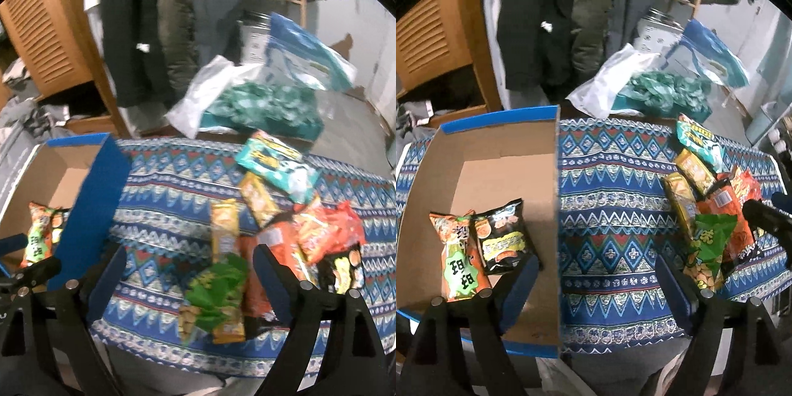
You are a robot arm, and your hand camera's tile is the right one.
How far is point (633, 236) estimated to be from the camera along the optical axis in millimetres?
273

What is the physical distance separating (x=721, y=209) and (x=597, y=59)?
465 millimetres

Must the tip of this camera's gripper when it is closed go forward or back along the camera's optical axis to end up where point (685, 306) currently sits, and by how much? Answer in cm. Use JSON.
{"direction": "back", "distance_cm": 6.4}

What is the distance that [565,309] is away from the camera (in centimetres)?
23.0

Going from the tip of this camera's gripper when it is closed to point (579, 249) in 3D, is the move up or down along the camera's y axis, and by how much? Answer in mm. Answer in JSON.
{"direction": "down", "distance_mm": 36}

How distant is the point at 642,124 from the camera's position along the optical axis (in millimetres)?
362

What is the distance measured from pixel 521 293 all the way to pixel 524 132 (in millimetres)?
264

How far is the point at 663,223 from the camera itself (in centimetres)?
30.0

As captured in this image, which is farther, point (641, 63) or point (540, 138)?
point (641, 63)

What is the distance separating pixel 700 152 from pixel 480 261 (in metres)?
0.436

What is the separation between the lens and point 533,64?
1.322 ft

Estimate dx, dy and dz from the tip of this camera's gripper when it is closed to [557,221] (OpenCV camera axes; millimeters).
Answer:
(-34, -18, 40)

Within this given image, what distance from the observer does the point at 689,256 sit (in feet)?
0.737

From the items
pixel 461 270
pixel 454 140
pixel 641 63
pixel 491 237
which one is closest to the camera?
pixel 461 270

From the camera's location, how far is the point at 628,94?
416 mm

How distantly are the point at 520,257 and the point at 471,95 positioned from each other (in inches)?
30.25

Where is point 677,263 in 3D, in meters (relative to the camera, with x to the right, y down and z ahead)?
(0.136, 0.106, 0.271)

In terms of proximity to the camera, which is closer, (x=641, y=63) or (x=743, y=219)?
(x=743, y=219)

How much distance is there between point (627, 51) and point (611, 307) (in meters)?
0.576

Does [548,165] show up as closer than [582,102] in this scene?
Yes

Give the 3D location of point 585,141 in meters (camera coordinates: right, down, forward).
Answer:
(-0.017, -0.109, 0.348)

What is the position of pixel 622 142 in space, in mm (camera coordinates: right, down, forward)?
(54, -105, 341)

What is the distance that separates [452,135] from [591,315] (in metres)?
0.376

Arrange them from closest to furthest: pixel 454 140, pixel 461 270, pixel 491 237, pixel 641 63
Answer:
1. pixel 461 270
2. pixel 491 237
3. pixel 454 140
4. pixel 641 63

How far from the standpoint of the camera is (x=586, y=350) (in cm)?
19.5

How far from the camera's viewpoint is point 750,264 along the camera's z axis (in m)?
0.272

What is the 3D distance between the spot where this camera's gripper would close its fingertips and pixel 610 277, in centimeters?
13.3
